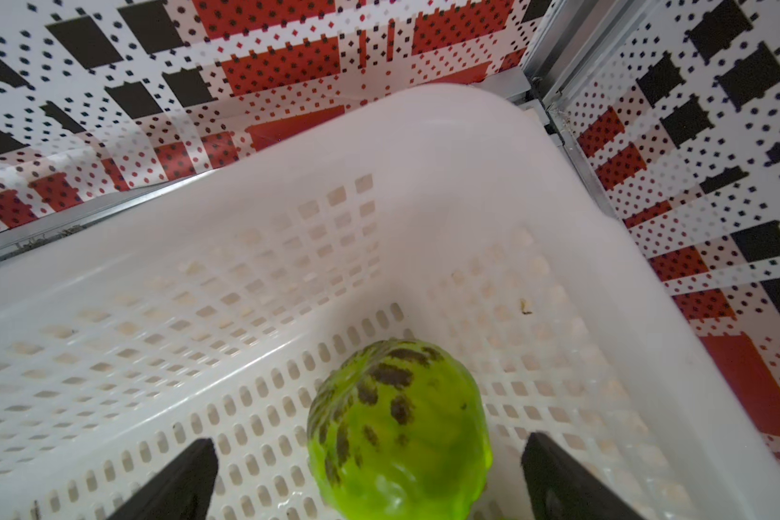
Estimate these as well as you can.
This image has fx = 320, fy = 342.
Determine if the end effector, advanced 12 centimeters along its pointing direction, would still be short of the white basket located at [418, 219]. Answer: No
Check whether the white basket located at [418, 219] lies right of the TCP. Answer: Yes
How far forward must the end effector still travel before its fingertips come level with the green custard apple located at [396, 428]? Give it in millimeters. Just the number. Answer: 12
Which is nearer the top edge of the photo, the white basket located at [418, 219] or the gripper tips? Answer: The white basket located at [418, 219]
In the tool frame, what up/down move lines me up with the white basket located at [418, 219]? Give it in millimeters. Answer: up: 47
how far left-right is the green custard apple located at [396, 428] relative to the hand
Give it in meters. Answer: right: 0.010
